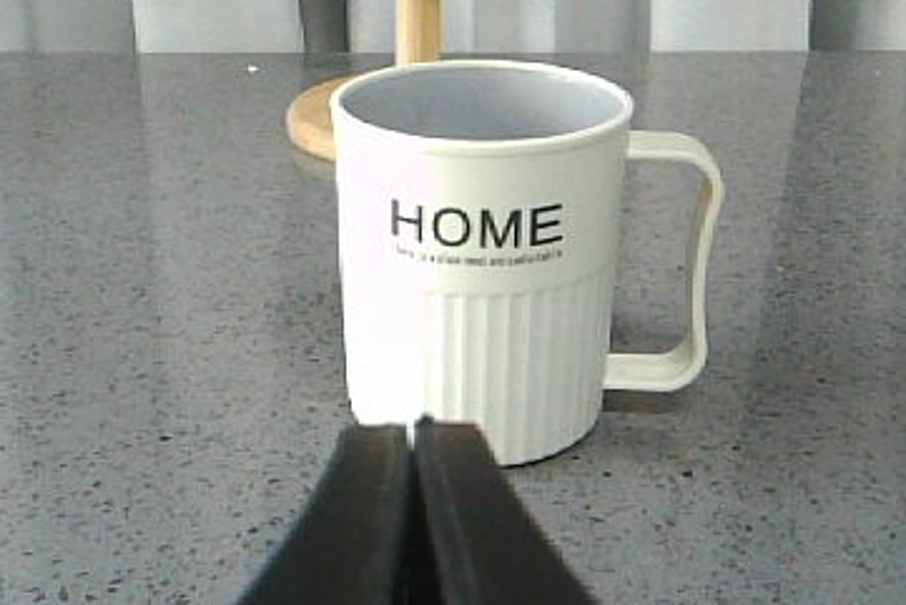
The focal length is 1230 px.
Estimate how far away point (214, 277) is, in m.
0.457
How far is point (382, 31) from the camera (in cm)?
75.2
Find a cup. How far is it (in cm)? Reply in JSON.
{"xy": [478, 166], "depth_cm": 30.1}
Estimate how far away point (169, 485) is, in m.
0.335
